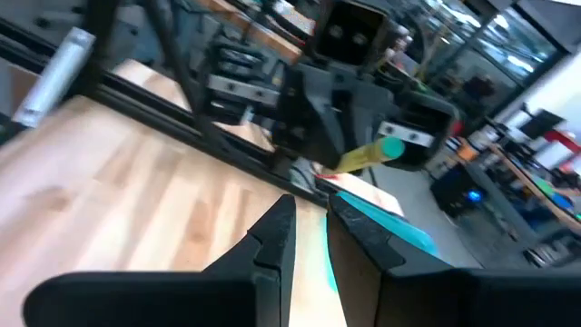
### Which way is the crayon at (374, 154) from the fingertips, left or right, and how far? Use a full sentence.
I need to move sideways to line up with the crayon at (374, 154), and the move is 30 millimetres right.

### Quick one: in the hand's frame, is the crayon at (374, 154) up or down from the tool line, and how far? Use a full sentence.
In the gripper frame, the vertical correction needed to align with the crayon at (374, 154) is 11 millimetres up.

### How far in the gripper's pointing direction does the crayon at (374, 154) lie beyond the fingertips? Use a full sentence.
The remaining forward travel before the fingers are even with the crayon at (374, 154) is 34 millimetres.

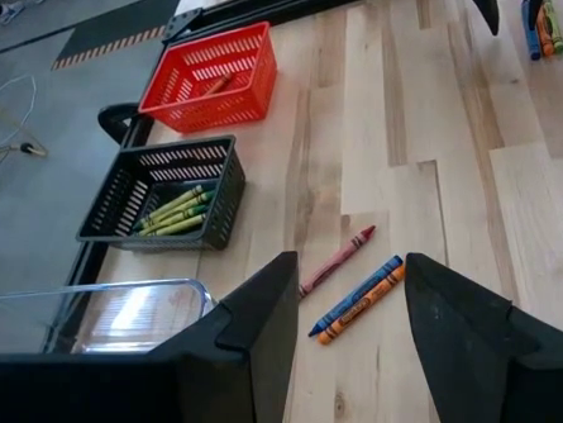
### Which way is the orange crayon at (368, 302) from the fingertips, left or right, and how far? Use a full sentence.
I need to move sideways to line up with the orange crayon at (368, 302), and the move is 29 millimetres right.

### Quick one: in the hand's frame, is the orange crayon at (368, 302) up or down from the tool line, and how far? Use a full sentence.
In the gripper frame, the vertical correction needed to align with the orange crayon at (368, 302) is 124 millimetres down.

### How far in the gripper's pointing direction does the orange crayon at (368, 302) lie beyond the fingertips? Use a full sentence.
The remaining forward travel before the fingers are even with the orange crayon at (368, 302) is 169 millimetres.

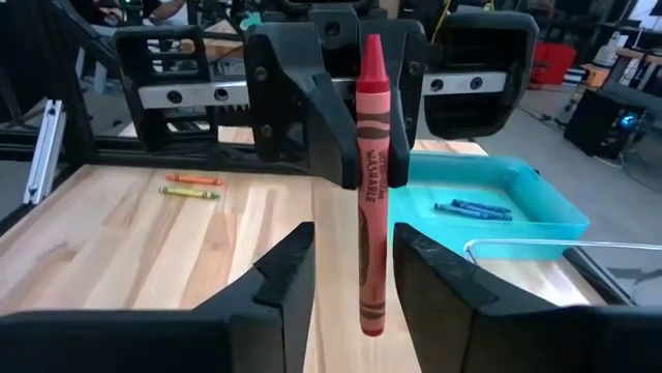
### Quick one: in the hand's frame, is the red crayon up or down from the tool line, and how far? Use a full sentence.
In the gripper frame, the vertical correction needed to align with the red crayon is 22 millimetres up.

